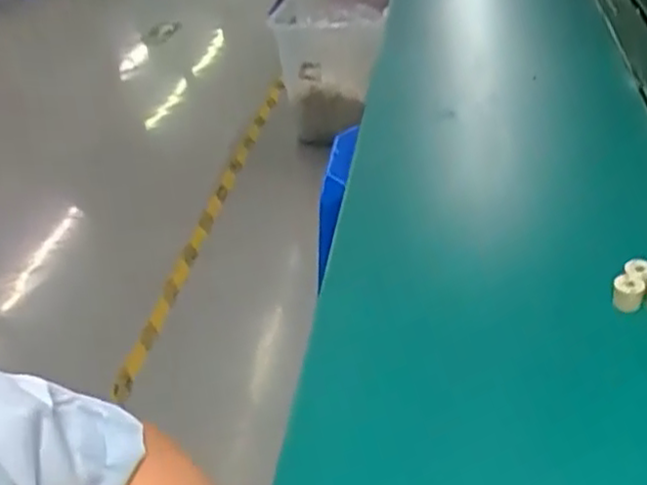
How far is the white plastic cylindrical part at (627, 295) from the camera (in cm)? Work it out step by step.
Opposite edges: (626, 273), (626, 313)
Actual size ≈ 2.7 cm
Apparent size = 313 - 273 = 40 px
Focal length ≈ 710 px
Distance from the camera = focal length * actual size / apparent size = 710 * 2.7 / 40 = 47.9 cm
